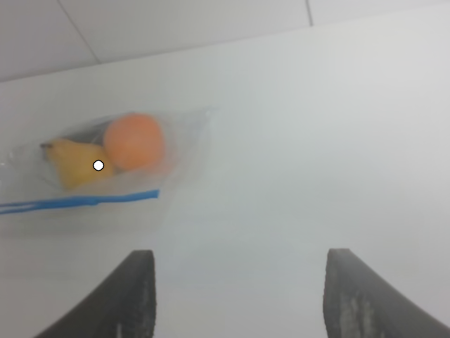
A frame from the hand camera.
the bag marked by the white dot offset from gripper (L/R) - Left: 0.155 metres
